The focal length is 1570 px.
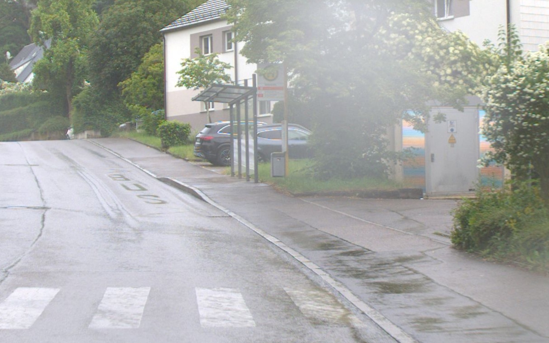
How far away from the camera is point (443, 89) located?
133 feet

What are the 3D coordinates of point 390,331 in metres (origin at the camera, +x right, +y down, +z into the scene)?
(1.00, 1.36, 13.44)

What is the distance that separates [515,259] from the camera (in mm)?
19480

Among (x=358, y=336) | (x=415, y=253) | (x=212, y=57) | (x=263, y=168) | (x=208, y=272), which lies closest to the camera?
(x=358, y=336)

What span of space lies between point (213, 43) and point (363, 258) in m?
58.8

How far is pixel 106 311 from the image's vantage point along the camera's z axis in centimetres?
1499

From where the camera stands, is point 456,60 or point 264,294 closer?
point 264,294

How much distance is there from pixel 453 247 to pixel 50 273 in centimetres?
590

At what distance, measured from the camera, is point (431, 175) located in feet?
140

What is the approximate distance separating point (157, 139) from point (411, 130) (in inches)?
1464

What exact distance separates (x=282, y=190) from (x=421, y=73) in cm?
462

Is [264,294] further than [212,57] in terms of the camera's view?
No

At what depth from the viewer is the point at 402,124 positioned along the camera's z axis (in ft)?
142

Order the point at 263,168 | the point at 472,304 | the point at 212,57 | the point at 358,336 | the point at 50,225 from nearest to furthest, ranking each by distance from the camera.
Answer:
the point at 358,336 < the point at 472,304 < the point at 50,225 < the point at 263,168 < the point at 212,57

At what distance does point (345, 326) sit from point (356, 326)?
126 millimetres

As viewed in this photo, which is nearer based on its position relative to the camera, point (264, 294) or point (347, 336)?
point (347, 336)

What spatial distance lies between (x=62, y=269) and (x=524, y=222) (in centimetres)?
582

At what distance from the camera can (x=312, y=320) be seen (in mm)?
14162

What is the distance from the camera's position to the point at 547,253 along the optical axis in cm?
1858

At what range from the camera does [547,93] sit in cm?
1906

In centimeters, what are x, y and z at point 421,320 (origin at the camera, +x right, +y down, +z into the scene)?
(131, 133, 1401)

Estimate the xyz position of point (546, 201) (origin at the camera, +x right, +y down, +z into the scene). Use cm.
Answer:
(347, 38, 2006)

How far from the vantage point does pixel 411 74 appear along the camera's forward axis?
131 ft
